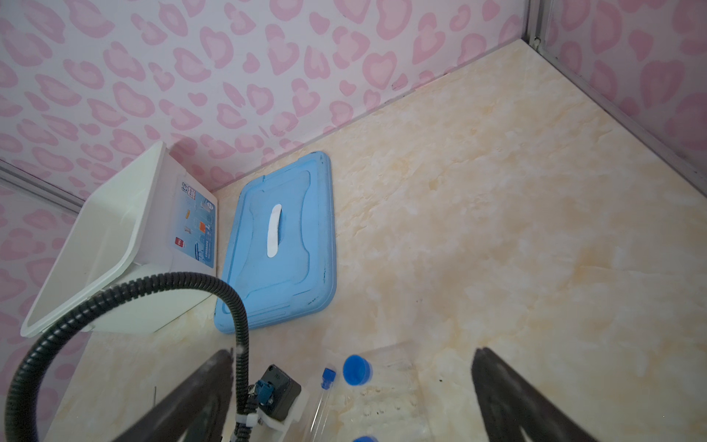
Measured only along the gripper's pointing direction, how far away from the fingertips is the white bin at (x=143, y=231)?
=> roughly 11.2 in
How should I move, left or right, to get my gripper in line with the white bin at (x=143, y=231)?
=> left
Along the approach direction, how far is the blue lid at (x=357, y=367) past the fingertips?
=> roughly 1.7 in
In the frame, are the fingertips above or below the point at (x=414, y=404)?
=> above
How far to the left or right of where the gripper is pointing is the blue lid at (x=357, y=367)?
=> 0.2 in to the right
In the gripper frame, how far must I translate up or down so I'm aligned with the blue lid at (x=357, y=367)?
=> 2.5 in down
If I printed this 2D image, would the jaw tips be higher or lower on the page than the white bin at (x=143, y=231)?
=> lower
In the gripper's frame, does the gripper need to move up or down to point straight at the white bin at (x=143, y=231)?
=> down
